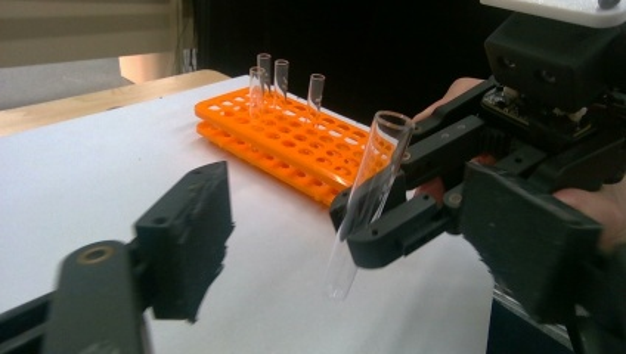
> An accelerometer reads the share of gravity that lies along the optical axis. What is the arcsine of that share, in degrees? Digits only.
34
